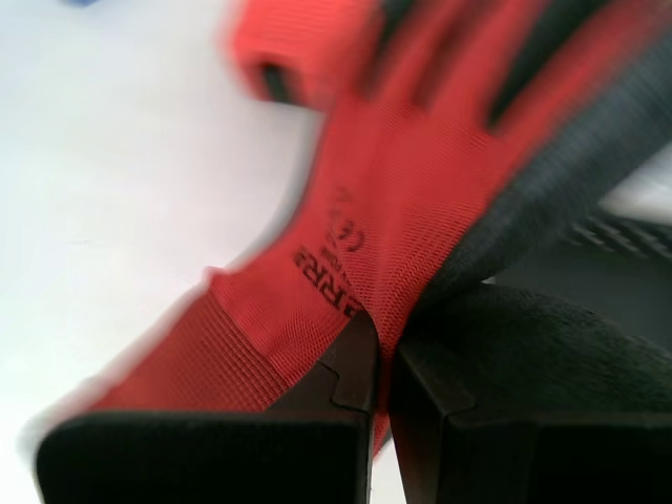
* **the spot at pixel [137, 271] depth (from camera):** 0.342 metres
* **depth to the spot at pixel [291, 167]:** 0.351 metres
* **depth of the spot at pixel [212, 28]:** 0.394 metres
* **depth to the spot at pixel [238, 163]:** 0.357 metres
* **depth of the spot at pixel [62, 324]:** 0.337 metres
